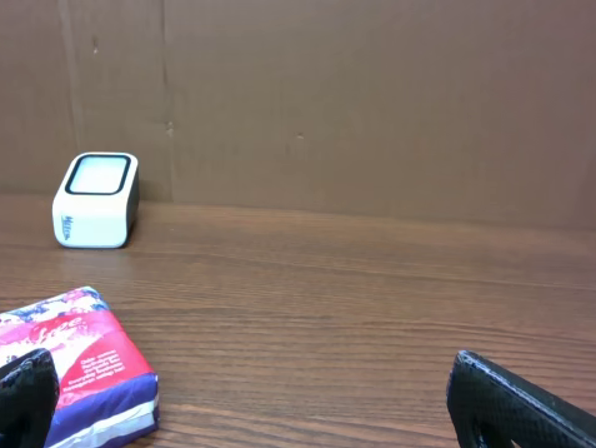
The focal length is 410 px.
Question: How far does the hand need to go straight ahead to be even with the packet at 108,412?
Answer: 10.4 cm

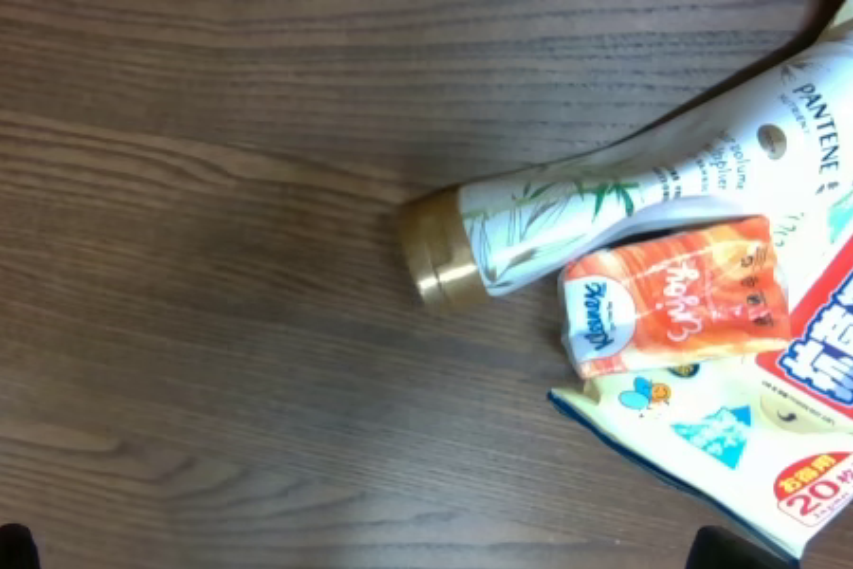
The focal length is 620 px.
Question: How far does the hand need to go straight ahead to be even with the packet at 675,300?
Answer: 14.6 cm

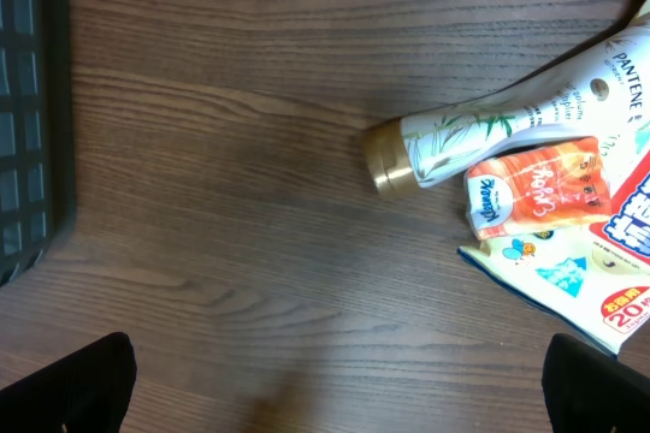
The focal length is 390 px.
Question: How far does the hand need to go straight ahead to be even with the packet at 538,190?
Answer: 14.6 cm

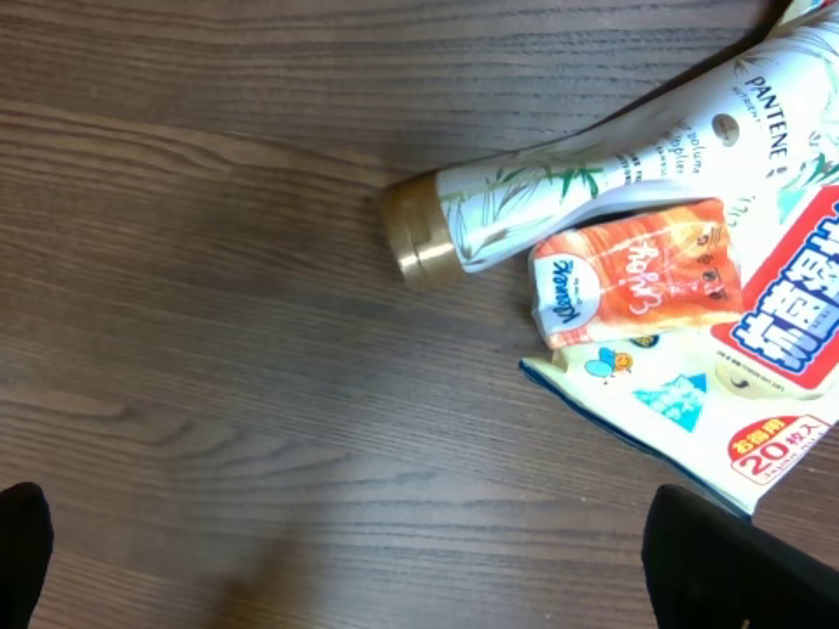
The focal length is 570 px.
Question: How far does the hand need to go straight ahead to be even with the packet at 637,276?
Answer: 14.6 cm

